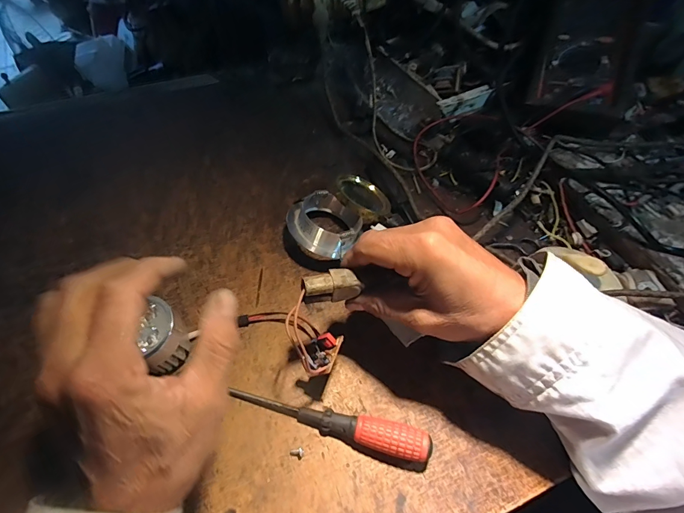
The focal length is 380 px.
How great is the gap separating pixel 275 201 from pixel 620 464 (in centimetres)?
37.2

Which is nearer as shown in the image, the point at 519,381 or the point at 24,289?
the point at 519,381

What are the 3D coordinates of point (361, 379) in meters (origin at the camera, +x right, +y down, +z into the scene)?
(0.016, 0.105, 0.321)

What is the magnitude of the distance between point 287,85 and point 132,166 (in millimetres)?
251

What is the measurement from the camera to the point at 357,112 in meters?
0.49

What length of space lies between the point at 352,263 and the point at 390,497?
0.571 feet

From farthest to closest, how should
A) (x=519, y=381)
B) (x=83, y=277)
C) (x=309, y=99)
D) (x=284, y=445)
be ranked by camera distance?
1. (x=309, y=99)
2. (x=284, y=445)
3. (x=519, y=381)
4. (x=83, y=277)

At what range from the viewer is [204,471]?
0.27 m

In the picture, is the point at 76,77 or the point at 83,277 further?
the point at 76,77

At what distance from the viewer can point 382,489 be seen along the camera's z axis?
0.909 ft

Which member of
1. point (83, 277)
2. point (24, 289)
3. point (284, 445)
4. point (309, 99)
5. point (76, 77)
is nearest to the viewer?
point (83, 277)

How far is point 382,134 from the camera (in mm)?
505

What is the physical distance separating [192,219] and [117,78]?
5.203 ft

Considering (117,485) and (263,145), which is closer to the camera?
(117,485)

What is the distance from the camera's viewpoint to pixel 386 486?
0.28 metres

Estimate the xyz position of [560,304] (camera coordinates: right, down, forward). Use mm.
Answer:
(142, 31, 253)

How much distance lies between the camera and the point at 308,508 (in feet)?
0.87

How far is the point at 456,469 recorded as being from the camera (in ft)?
0.95

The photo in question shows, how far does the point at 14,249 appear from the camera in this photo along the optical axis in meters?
0.35

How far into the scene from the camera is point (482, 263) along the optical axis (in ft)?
0.83

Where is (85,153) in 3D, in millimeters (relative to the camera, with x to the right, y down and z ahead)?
(-298, -119, 428)

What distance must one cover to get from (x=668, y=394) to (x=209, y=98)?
57.6 centimetres

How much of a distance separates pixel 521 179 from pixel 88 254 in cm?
49.1
